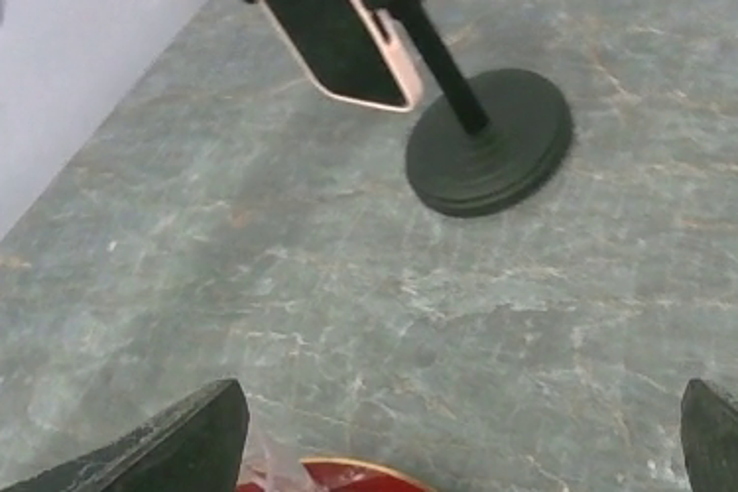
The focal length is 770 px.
tcp to the phone stand seen at (x=487, y=144) along the approach axis, how far
Tell me briefly.

I'd say 0.298 m.

Check whether the phone stand seen at (x=487, y=144) lies right of the TCP.

yes

